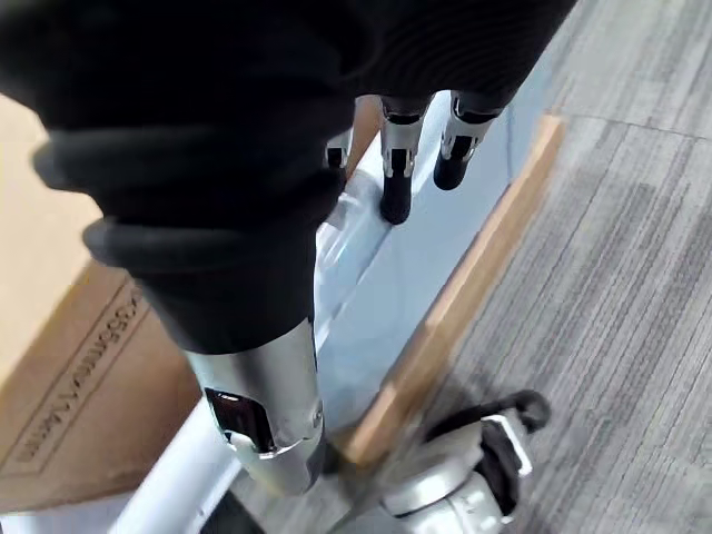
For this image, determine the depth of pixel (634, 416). Approximately 49.4 centimeters.
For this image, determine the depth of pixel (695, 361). Approximately 49.2 centimeters.
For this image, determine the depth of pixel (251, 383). Approximately 7.6 centimeters.
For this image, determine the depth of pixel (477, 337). Approximately 57.4 centimeters.
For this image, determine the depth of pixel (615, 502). Approximately 46.9 centimeters.
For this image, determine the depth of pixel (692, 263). Approximately 52.5 centimeters.
